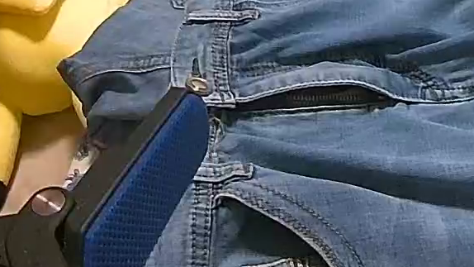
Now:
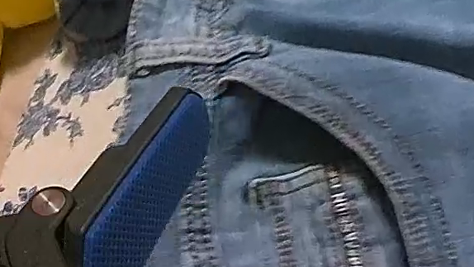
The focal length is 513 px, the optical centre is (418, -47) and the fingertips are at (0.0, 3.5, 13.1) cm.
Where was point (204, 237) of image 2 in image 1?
out of view
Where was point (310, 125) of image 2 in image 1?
[283, 230]
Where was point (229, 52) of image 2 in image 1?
[224, 174]
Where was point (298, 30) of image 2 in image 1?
[277, 157]
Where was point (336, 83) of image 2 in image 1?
[303, 201]
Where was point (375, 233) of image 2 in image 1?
out of view
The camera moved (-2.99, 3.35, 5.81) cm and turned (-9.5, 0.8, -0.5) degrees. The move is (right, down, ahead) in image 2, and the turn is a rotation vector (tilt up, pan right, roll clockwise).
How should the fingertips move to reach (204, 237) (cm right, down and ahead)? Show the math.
Same point in image 1: out of view, so can't triangulate
Estimated depth: about 14.5 cm
Right of the camera: about -7.3 cm
Down from the camera: about 9.7 cm
Offset = (right, down, depth) - fingertips = (-7.3, 9.7, 14.5) - (0.0, 3.5, 13.1) = (-7.3, 6.2, 1.4) cm
Between the fingers? no
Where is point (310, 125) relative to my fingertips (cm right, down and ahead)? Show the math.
Same point in image 1: (283, 230)
Lens distortion: too large to triangulate
Estimated depth: about 17.8 cm
Right of the camera: about -4.0 cm
Down from the camera: about 6.3 cm
Offset = (right, down, depth) - fingertips = (-4.0, 6.3, 17.8) - (0.0, 3.5, 13.1) = (-4.0, 2.8, 4.7) cm
Between the fingers? no
